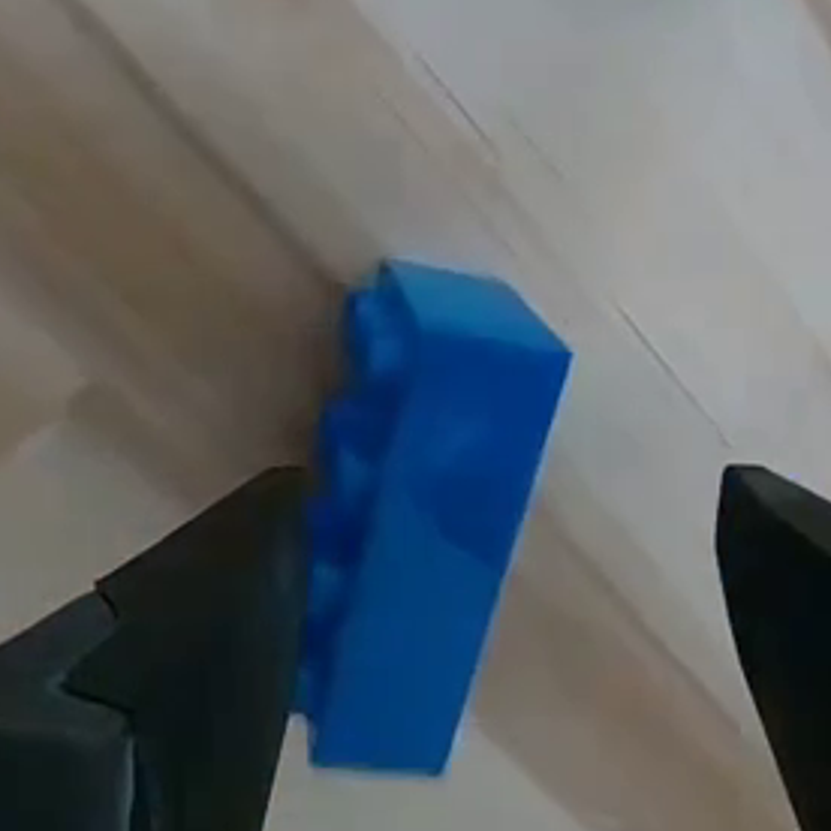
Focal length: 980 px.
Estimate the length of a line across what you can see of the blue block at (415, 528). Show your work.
Actual size ≈ 6.9 cm
Edges: (363, 767), (471, 276)
Size in the image = √((471 - 363)² + (767 - 276)²) = 503 px
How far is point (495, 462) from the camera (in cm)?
12.1
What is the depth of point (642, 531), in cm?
16.8
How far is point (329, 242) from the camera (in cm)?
14.1
